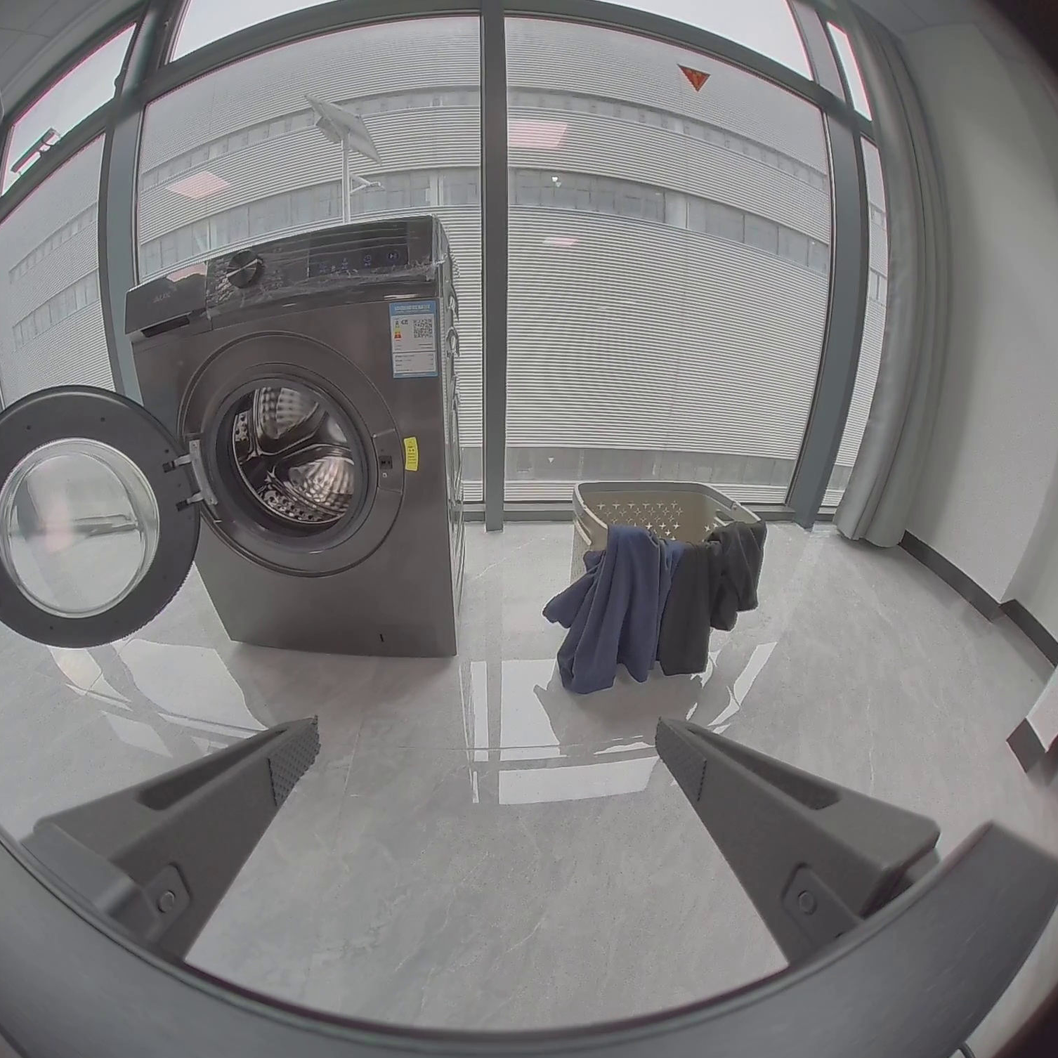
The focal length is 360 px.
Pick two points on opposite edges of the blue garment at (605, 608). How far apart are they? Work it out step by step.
Physical span ≈ 21.0 cm
Edges: (556, 596), (660, 623)
Apparent span = sqrt((660 - 556)^2 + (623 - 596)^2) = 107 px
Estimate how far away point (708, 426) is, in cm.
133.3
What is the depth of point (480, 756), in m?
0.613
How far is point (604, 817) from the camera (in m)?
0.496
